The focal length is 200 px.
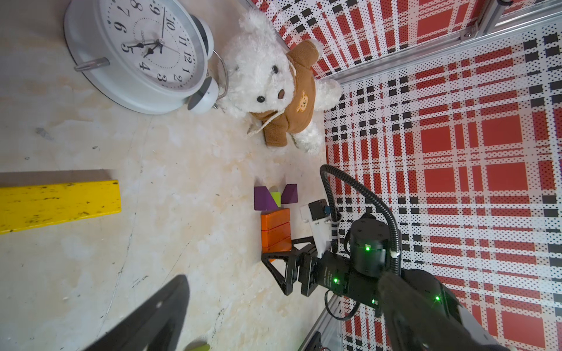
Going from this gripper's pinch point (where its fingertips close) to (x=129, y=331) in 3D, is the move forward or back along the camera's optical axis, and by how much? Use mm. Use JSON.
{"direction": "back", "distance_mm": 33}

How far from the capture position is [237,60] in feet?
0.888

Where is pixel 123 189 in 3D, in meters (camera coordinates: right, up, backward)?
(-0.163, -0.015, -0.202)

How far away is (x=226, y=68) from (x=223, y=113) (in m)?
0.066

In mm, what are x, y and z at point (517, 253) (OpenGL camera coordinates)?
(594, -188, -500)

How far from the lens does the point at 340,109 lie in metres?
0.745

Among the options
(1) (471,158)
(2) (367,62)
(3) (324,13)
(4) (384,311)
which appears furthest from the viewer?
(2) (367,62)

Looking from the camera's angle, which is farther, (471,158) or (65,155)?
(471,158)

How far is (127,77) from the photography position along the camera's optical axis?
0.569ft

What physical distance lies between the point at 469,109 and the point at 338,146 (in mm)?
374

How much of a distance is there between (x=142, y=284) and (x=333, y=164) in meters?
0.657

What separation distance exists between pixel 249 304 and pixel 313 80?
41.6 cm

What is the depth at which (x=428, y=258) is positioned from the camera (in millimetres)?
597

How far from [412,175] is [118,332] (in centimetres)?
72.4

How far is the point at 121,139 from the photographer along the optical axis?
20.2cm

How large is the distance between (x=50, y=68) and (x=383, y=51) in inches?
28.87

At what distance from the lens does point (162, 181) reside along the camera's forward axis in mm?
233

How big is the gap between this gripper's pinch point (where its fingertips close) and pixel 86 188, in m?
0.186

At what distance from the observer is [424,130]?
60.8 cm

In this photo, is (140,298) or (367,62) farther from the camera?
(367,62)

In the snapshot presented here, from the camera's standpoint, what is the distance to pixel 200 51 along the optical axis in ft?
0.756

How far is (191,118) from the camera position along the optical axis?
0.271 meters

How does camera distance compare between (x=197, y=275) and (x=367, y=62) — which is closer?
(x=197, y=275)

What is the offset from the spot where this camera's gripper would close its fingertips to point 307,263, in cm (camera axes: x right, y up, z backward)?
(4.0, -9.1, -23.9)

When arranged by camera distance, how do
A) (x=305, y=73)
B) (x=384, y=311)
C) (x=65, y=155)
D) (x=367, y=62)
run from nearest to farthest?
(x=384, y=311) → (x=65, y=155) → (x=305, y=73) → (x=367, y=62)

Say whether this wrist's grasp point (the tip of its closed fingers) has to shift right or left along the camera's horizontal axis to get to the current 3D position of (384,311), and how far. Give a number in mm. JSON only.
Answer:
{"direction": "right", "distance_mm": 47}

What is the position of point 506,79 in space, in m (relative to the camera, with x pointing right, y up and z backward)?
(0.585, 0.233, -0.516)
